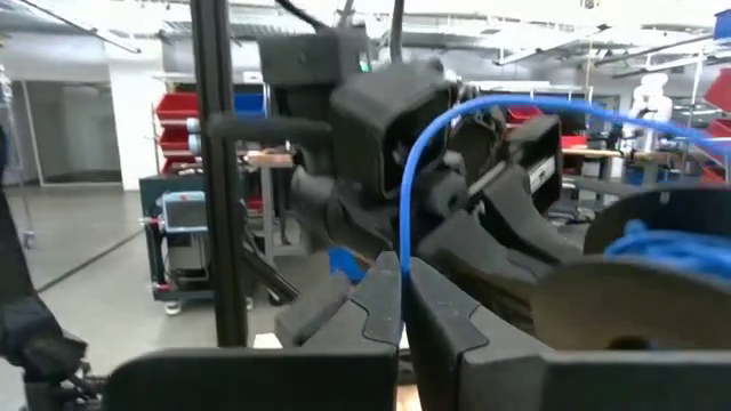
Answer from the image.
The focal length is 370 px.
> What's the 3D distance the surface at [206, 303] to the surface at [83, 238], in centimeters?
They're about 230.2 centimeters apart.
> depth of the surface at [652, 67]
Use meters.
About 4.873 meters.
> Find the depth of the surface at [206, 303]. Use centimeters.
240.0 centimeters.
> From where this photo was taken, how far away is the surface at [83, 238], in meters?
Close to 3.740 meters.
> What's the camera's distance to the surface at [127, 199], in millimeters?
That's 5164 millimeters.
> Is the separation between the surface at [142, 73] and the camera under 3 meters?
No.
